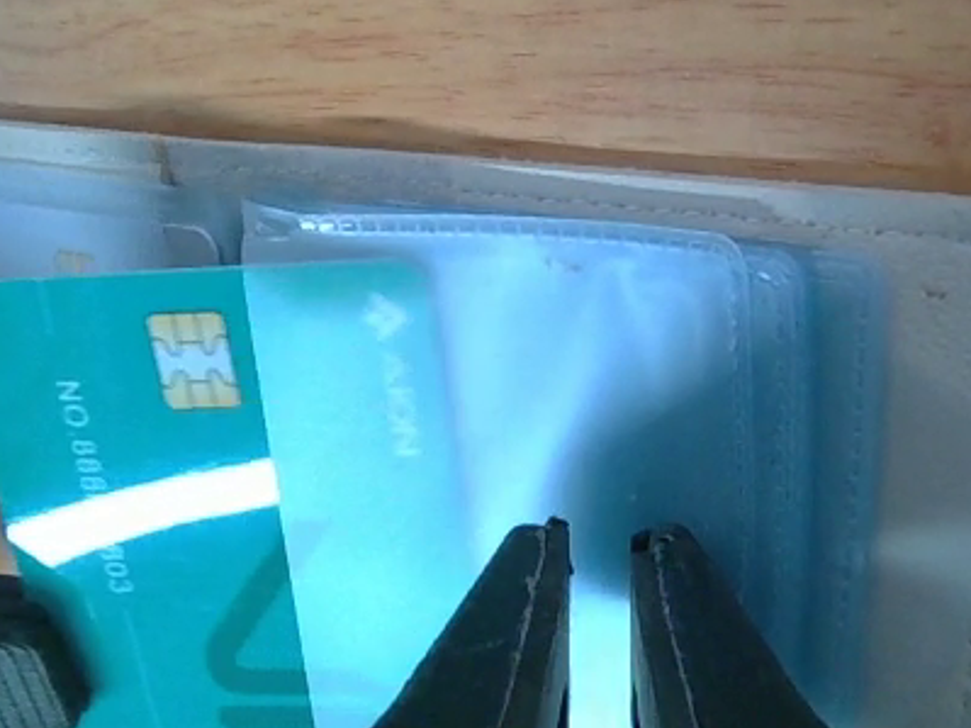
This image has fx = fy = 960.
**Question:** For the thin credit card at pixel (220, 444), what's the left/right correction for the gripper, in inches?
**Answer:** left 1.6in

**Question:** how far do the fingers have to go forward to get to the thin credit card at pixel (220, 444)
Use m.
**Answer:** 0.011m

